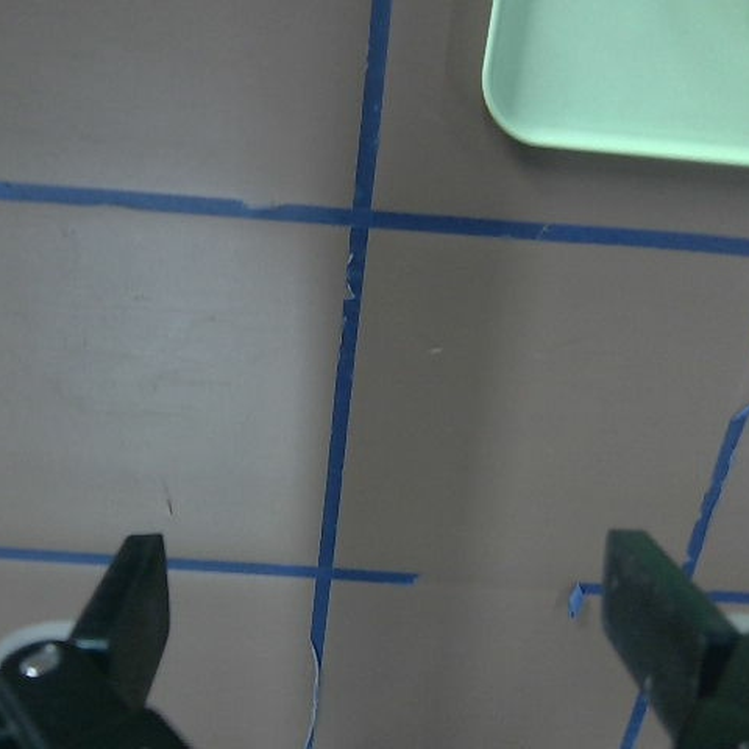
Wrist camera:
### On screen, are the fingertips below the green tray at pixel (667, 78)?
yes

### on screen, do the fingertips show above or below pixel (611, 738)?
above

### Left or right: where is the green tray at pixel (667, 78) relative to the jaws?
right

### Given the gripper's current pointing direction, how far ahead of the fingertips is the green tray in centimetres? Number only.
24.7

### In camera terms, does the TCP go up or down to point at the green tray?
up

